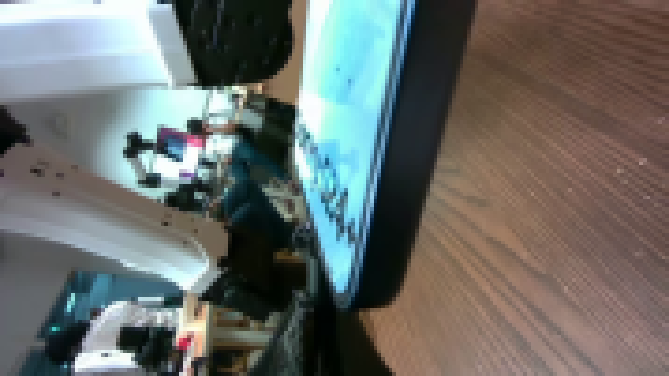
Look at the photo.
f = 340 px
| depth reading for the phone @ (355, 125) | 5.1 centimetres |
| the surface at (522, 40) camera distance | 27.9 centimetres |
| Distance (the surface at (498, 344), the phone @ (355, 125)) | 24.0 centimetres |
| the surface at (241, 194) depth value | 215.6 centimetres |
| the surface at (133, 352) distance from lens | 92.9 centimetres |
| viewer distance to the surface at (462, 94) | 32.8 centimetres |
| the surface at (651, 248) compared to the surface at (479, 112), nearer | The surface at (651, 248) |
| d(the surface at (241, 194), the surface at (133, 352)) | 129.4 centimetres |
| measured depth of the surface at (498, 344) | 22.9 centimetres |
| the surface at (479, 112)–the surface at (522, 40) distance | 6.5 centimetres |
